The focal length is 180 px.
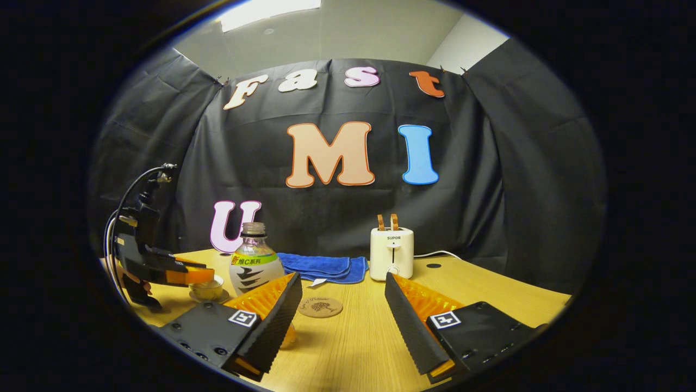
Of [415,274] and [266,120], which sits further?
[266,120]

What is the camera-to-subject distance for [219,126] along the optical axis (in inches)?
26.34

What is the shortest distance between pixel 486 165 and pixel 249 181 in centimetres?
108.9

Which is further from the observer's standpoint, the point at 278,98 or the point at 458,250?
the point at 278,98

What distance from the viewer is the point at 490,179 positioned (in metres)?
0.561

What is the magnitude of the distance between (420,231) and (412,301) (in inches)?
22.61

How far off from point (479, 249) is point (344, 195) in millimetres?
642

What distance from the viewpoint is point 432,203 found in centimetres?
61.4

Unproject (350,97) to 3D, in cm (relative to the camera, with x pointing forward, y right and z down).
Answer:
(74.1, 0.6, -60.0)

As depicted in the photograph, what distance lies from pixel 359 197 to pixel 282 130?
20.65 inches

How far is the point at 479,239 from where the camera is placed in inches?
21.95

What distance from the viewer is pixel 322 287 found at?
0.373m

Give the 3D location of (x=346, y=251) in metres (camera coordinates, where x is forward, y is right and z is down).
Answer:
(0.646, -0.013, 0.225)

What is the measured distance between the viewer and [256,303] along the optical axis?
0.080 meters

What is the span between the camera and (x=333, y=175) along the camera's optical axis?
0.681 metres

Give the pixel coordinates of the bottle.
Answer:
[254, 261]

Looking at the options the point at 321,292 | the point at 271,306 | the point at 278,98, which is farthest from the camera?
the point at 278,98

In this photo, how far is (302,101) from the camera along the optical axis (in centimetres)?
74.6
